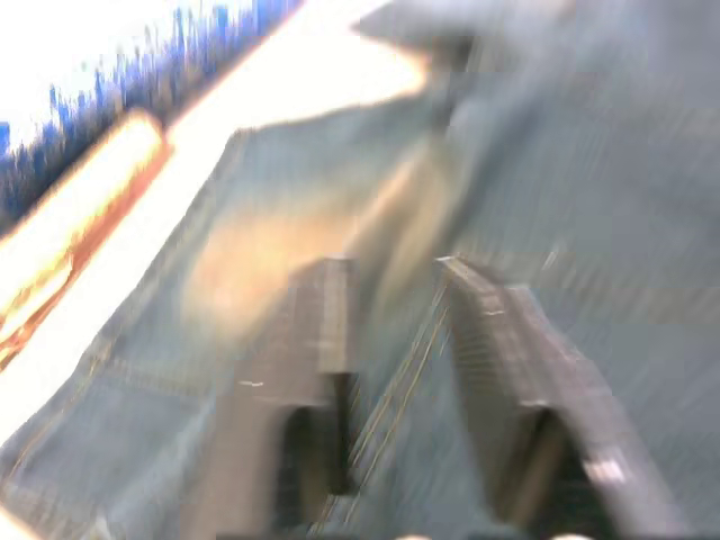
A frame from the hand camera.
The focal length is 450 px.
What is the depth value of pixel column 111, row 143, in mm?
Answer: 338 mm, roughly.
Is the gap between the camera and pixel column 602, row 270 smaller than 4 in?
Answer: No
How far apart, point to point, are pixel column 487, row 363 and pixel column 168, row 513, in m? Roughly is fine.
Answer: Approximately 0.15 m.
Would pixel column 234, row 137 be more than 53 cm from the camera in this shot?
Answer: No
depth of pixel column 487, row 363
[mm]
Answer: Its depth is about 70 mm.
